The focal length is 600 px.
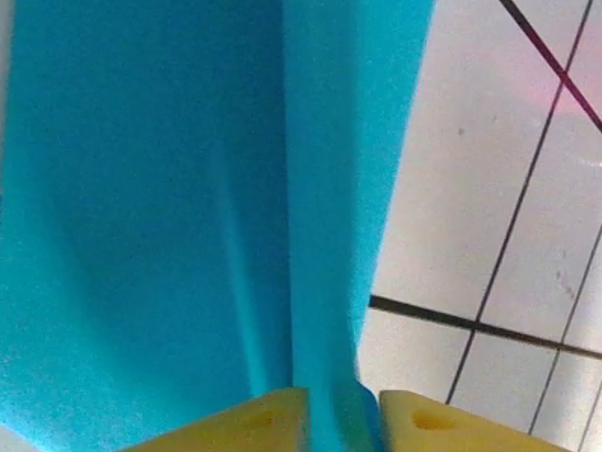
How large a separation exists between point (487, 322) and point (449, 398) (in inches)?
1.26

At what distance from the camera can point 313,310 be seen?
0.452ft

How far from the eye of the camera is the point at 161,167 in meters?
0.11

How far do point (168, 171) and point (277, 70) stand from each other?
0.03 meters

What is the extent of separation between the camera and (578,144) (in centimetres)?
24.5

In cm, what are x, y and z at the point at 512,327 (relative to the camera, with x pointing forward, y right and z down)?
(24.6, 8.8, 4.2)

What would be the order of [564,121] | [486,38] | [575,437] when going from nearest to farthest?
[486,38]
[564,121]
[575,437]

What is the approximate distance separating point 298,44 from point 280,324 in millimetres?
62

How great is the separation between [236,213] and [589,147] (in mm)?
194

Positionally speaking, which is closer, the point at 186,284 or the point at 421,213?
the point at 186,284

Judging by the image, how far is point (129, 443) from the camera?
12.0 cm

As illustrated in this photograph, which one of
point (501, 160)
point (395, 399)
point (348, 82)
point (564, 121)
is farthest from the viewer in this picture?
point (564, 121)

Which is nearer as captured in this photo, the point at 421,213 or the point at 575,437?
the point at 421,213

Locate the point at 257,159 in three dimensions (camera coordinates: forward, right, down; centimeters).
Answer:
(12.4, -0.9, -1.4)

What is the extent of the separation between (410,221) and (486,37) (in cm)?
6.1

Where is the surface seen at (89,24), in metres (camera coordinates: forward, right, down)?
(0.096, -0.034, -0.032)

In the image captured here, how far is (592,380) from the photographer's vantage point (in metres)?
0.35

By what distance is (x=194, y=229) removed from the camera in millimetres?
118

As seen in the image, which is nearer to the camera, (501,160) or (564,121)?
(501,160)

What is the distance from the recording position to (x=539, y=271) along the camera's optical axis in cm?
25.0

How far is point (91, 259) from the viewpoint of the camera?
4.15 inches

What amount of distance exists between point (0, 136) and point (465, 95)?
0.425ft

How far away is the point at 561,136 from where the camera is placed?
0.23 meters
